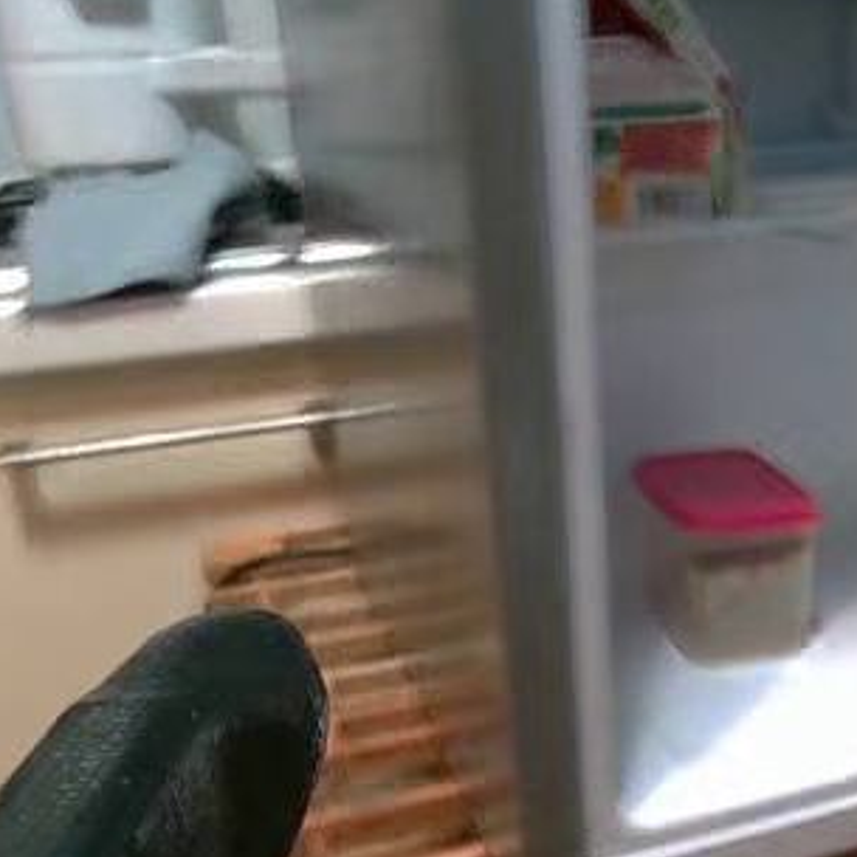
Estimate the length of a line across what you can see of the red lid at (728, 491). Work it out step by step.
Actual span ≈ 7.2 cm
Edge pixels: (641, 491), (807, 491)
Span in the image = 807 - 641 = 166 px
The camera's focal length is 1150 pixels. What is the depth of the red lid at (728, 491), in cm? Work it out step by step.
Depth = focal length · actual span / span in the image = 1150 · 7.2 / 166 = 49.9 cm
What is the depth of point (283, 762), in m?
0.09
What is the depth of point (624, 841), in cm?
40.6
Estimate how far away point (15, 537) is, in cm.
71.7
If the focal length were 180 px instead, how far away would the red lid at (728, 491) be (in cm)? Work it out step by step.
Depth = focal length · actual span / span in the image = 180 · 7.2 / 166 = 7.8 cm
